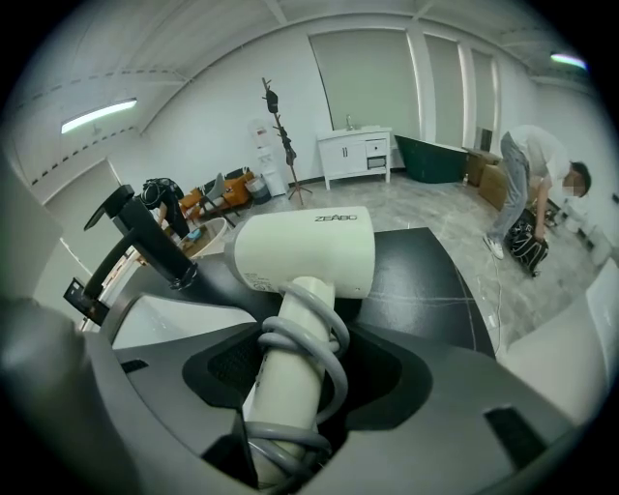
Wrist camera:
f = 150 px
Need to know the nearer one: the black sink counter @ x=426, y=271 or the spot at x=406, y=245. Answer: Of the black sink counter @ x=426, y=271 and the spot at x=406, y=245, the shallower in depth is the black sink counter @ x=426, y=271.
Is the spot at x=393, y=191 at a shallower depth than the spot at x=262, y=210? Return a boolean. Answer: true
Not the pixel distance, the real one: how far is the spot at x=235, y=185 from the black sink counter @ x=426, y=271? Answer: Straight-line distance, the spot at x=235, y=185 to the black sink counter @ x=426, y=271: 259 cm.
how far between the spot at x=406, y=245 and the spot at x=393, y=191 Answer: The distance of the spot at x=406, y=245 from the spot at x=393, y=191 is about 199 cm.
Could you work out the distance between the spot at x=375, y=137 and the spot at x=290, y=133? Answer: The segment joining the spot at x=375, y=137 and the spot at x=290, y=133 has a length of 131 cm.
